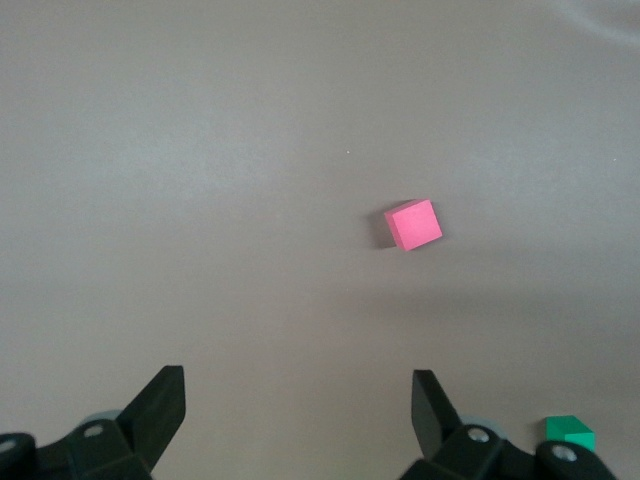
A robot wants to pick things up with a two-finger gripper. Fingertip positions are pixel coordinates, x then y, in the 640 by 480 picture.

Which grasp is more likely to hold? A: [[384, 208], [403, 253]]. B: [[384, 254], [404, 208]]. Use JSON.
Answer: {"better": "A", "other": "finger_hits_object"}

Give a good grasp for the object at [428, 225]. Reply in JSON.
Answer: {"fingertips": [[403, 197], [417, 250]]}

